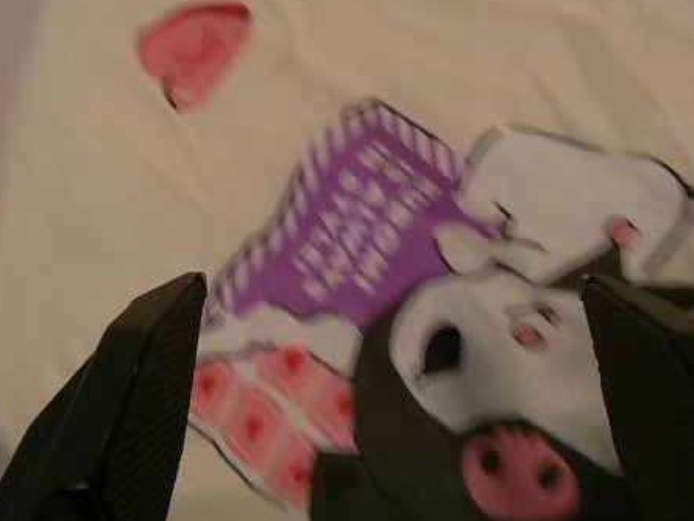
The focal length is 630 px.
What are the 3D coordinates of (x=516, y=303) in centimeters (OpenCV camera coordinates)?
(5.4, 1.4, 20.5)

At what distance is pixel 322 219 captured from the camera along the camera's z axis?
25.0 centimetres

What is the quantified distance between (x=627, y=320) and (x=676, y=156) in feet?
0.453

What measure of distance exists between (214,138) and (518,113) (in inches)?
5.46

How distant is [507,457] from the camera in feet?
0.622

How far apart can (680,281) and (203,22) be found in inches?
10.45

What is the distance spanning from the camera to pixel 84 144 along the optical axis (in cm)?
32.9

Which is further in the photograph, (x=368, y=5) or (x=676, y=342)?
(x=368, y=5)

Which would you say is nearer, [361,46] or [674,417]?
[674,417]

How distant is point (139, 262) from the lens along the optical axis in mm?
281

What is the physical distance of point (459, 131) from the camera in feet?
0.802

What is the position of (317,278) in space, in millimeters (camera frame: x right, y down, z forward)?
(-12, 7, 241)

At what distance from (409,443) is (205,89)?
7.82 inches

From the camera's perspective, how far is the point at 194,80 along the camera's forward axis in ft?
1.038

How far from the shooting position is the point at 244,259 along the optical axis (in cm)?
25.7

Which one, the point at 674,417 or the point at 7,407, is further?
the point at 7,407

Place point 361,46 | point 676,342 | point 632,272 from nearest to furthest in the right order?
point 676,342 < point 632,272 < point 361,46

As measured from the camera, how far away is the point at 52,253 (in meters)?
0.310

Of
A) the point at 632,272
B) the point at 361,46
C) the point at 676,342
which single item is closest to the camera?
the point at 676,342

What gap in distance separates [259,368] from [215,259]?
0.170ft

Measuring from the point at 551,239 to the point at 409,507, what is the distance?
0.098 metres

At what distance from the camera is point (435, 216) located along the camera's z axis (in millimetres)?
232

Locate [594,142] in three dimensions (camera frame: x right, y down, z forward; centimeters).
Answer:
(8.7, -4.2, 22.1)
